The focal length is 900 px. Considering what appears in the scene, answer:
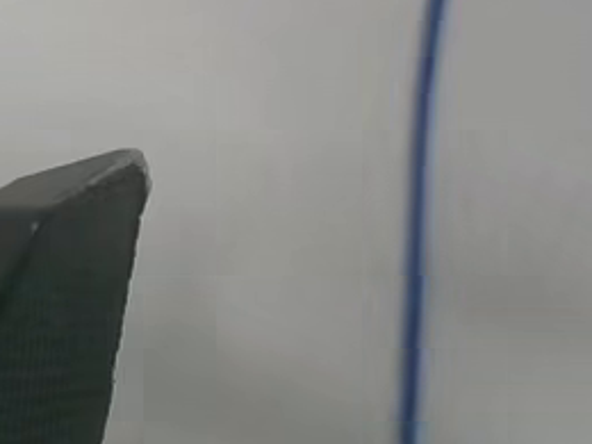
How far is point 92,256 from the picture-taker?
0.088 m

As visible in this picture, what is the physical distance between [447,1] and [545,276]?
0.046m

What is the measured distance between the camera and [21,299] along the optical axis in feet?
0.232

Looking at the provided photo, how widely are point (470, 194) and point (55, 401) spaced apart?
74 mm

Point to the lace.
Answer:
[424,117]

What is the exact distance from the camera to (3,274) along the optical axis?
0.232ft

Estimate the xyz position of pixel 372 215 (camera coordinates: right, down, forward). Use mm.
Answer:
(11, -1, 135)

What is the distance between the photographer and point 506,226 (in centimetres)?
13.1

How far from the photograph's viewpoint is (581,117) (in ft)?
0.435

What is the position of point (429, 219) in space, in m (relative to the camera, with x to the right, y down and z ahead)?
(0.020, 0.000, 0.134)

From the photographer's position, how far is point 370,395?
130 millimetres

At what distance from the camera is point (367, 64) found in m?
0.140

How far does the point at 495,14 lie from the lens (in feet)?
0.454

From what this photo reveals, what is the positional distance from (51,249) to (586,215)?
0.081 meters
